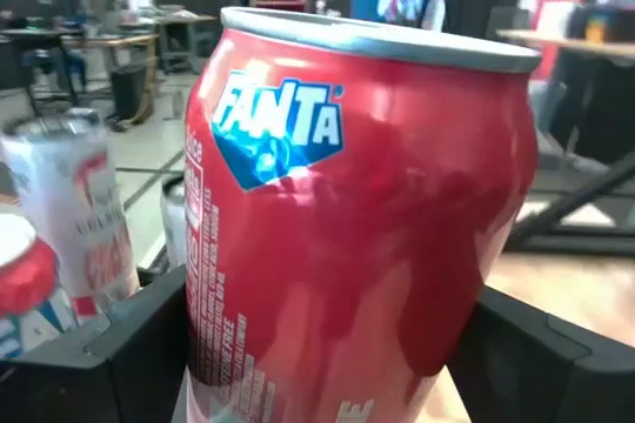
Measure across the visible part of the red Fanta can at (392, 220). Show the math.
Physical span: about 5.3 cm
Edge pixels: (188, 214), (511, 225)
Apparent span = sqrt((511 - 188)^2 + (225 - 214)^2) = 323 px
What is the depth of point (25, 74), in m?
3.866
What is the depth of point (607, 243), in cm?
56.5
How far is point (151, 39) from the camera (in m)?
4.370
